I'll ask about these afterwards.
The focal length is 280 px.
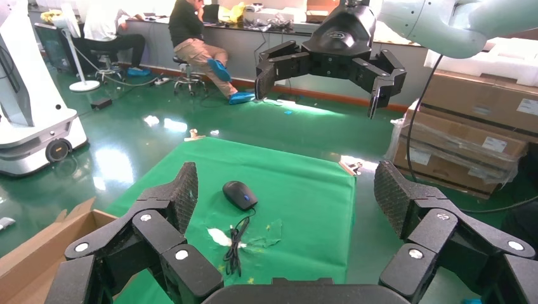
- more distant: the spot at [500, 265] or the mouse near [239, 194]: mouse near [239, 194]
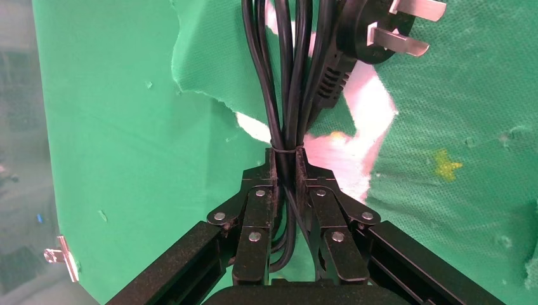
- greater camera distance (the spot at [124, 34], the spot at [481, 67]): spot at [124, 34]
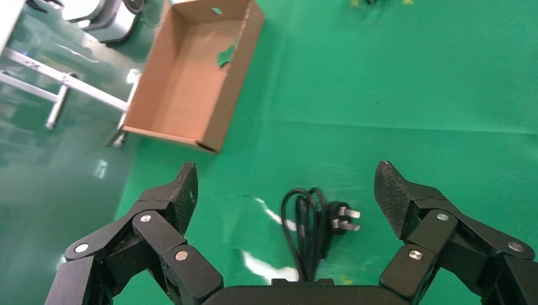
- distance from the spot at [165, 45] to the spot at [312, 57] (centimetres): 30.4
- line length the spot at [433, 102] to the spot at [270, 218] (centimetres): 24.1
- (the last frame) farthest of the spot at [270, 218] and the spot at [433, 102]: spot at [270, 218]
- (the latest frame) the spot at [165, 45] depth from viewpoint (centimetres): 53.1
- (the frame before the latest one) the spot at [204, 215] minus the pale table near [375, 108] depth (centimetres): 9.5
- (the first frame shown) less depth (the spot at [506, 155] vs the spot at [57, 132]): spot at [506, 155]
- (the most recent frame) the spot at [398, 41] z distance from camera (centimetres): 34.6
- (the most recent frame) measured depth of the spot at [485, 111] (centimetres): 29.2
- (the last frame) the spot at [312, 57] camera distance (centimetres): 39.4
